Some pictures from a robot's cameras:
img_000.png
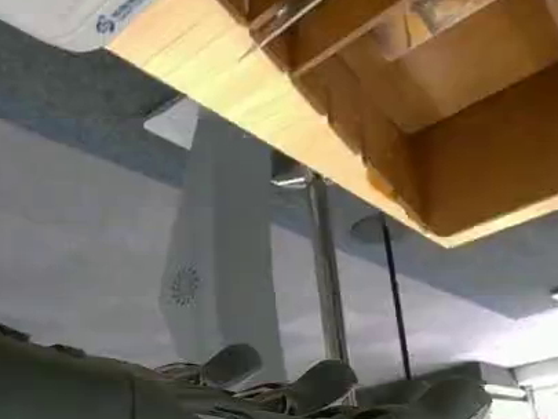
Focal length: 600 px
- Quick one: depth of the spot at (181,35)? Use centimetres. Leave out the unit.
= 34.9
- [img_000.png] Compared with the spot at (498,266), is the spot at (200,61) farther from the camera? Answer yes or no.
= no
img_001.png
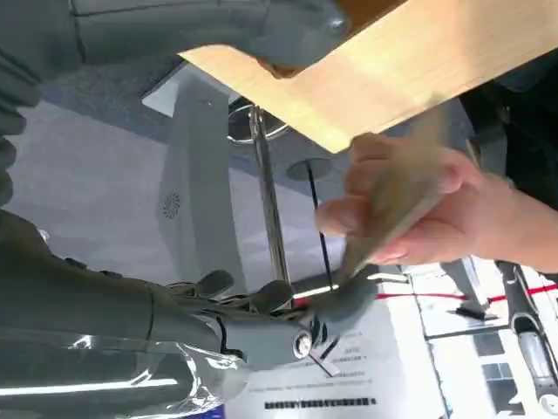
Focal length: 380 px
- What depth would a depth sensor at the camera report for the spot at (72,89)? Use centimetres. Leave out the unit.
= 136.9
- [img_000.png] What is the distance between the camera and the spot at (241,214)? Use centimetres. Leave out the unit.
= 142.1
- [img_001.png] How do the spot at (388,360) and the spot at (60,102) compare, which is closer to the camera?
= spot at (60,102)
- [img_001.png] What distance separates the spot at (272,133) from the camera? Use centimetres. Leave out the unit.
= 190.9
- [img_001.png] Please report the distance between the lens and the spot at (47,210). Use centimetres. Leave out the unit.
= 231.7
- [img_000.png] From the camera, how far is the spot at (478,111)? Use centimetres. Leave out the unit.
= 30.6
